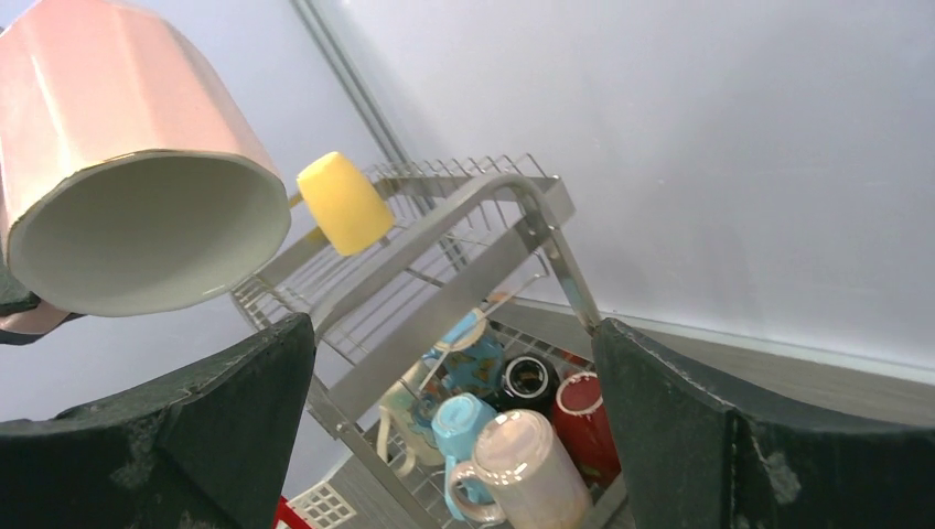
1. Which lateral direction decreases the gripper's distance from the red mug?
Right
2. What displacement of the light blue cup at <465, 413>, in camera-frame left/right, up/down and forward/back, would make it coincide with the red mug at <579, 412>?
Right: 11.7 centimeters, up: 1.2 centimeters and back: 3.6 centimeters
